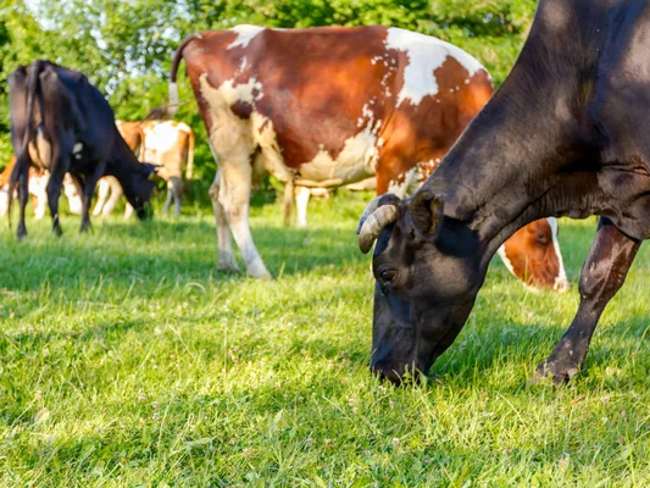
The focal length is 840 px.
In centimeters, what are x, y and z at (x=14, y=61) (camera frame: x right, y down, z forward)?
(-842, -494, 2284)

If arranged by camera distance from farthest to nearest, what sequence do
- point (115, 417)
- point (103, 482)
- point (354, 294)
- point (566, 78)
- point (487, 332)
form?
point (354, 294), point (487, 332), point (566, 78), point (115, 417), point (103, 482)

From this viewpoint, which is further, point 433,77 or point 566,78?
point 433,77

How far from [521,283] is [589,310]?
2.90 m

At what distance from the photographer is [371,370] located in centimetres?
383

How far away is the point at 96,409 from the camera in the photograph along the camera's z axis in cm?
317

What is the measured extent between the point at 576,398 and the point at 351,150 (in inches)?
157

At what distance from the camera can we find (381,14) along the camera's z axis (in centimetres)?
2279

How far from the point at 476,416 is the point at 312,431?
61cm

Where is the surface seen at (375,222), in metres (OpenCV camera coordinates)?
(0.22, -0.10, 3.77)

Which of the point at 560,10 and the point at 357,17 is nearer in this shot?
the point at 560,10

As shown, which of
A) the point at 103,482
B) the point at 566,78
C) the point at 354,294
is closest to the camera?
the point at 103,482

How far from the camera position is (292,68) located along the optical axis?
7241mm

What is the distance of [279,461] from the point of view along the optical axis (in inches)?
104

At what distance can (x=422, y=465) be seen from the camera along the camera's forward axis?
2.72 meters

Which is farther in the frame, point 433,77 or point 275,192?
point 275,192

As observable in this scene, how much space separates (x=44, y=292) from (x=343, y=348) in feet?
7.71

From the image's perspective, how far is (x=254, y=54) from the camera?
24.1 ft

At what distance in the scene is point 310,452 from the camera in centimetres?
277

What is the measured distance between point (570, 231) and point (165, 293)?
1087 cm

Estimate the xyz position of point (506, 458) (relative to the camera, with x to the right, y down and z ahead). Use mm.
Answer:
(583, 686, 2709)

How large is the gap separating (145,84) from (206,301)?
18584 millimetres

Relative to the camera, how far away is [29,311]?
4.91m
